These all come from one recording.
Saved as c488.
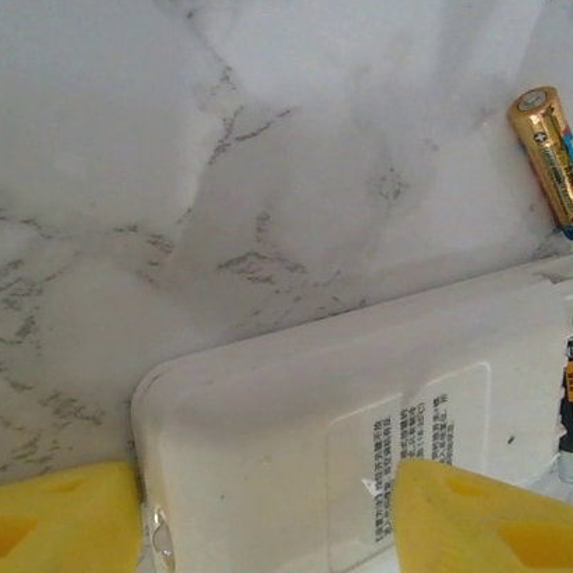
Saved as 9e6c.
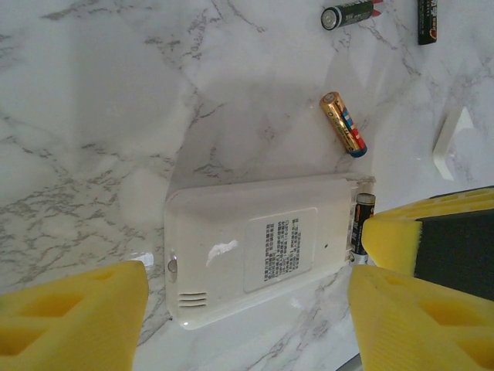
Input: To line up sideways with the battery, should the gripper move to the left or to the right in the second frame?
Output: right
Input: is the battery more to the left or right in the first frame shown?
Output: right
